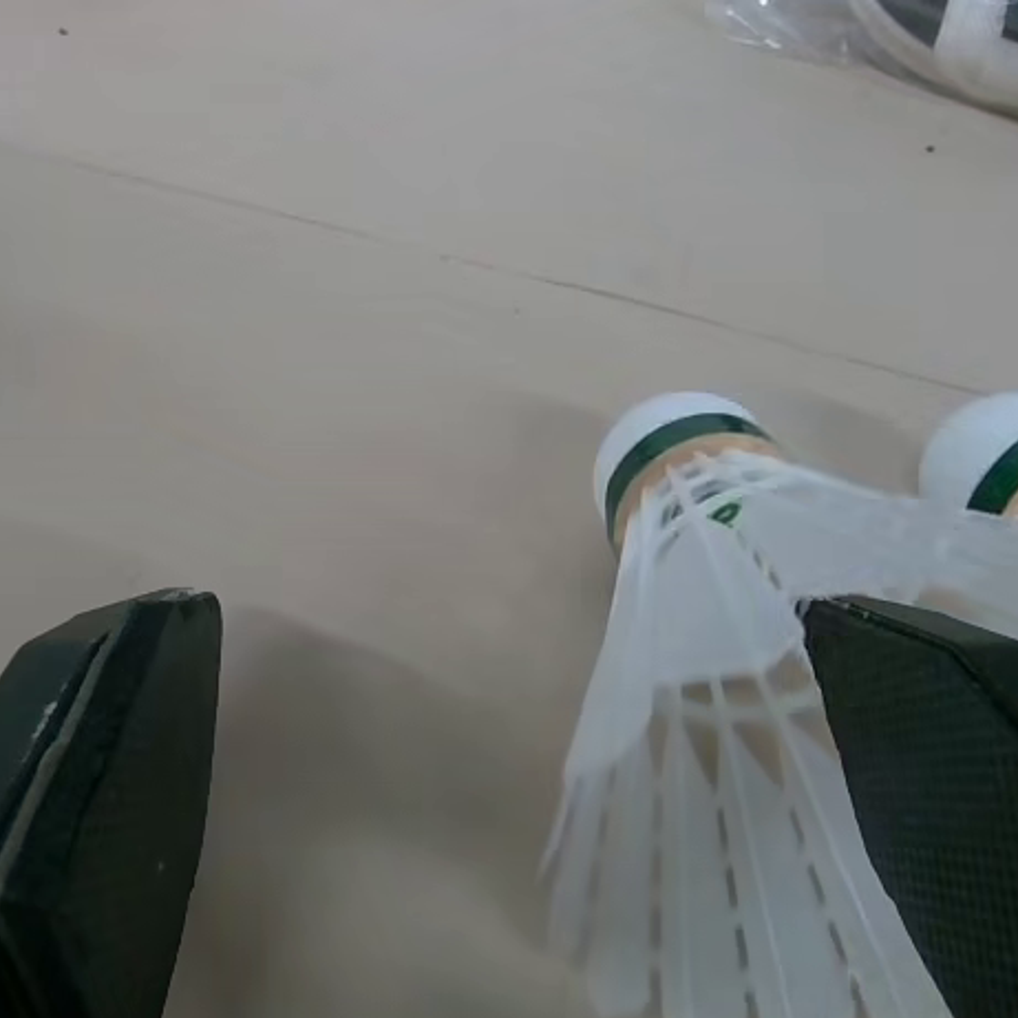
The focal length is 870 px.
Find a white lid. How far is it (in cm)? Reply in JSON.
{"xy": [990, 425], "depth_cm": 14.7}
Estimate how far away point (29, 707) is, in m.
0.065
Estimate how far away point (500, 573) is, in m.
0.135
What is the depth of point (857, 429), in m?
0.171
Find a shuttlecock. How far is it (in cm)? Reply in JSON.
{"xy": [716, 884], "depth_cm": 10.2}
